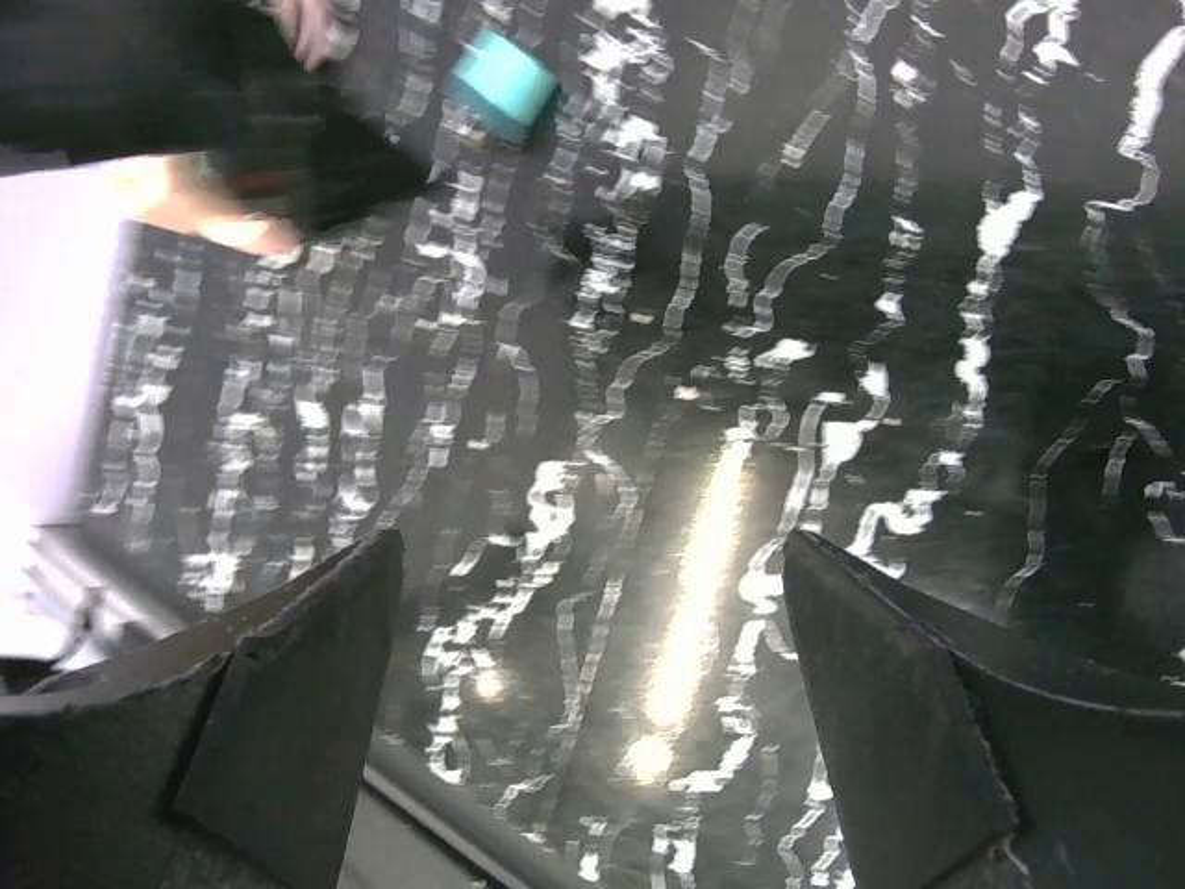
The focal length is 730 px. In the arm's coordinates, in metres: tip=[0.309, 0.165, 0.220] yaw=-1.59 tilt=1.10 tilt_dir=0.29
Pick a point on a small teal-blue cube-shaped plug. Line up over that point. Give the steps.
Small teal-blue cube-shaped plug: pixel (504, 84)
Where the gripper would land: (839, 549)
Error right in the image ≈ -0.161 m
Error up in the image ≈ 0.264 m
Image right, in the arm's axes = (cos(yaw), sin(yaw)) = (cos(-1.59), sin(-1.59)) = (-0.019, -1.000)
Image up, in the arm's axes = (-sin(yaw), cos(yaw)) = (1.000, -0.019)
Move = error right * image right + error up * image up = -0.161 * (-0.019, -1.000) + 0.264 * (1.000, -0.019) = (0.267, 0.156) m
New position = tip + move = (0.309, 0.165) + (0.267, 0.156) = (0.576, 0.321) m
Distance to move = sqrt(0.267^2 + 0.156^2) = 0.309 m
Lined up before moving (within 0.02 m)? 0.309 >= 0.02, so no
